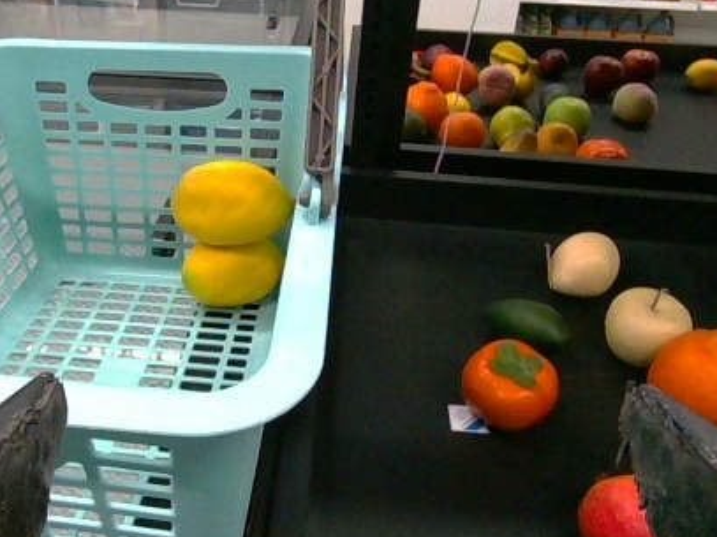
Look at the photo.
Between the point at (268, 198) and the point at (670, 340), the object deeper in the scene is the point at (670, 340).
Between the point at (559, 131) and the black shelf at (421, 405), the more distant from the lens is the point at (559, 131).
The point at (559, 131) lies at a distance from the black shelf at (421, 405) of about 705 mm.
In camera coordinates, the point at (215, 272) has a depth of 506 mm.
Looking through the camera, the point at (76, 85) is about 504 mm away.
In this image, the depth of the point at (23, 97) is roughly 505 mm.
Along the camera's viewing axis, the point at (53, 141) is 522 mm out.
